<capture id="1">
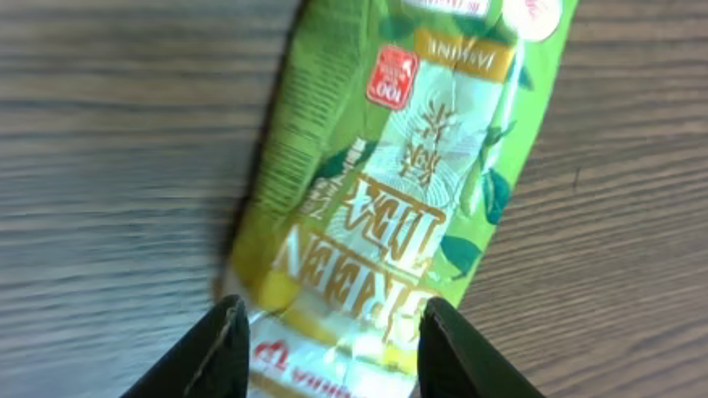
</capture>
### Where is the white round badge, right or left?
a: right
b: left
a

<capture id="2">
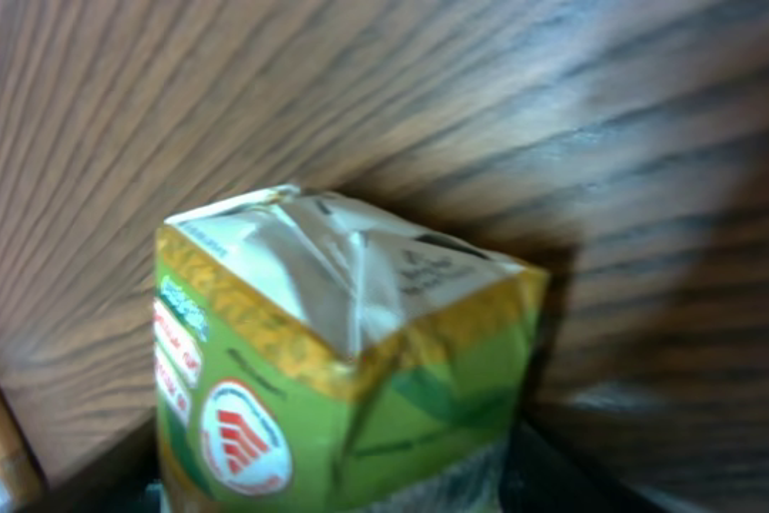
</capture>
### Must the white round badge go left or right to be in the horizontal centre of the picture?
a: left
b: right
b

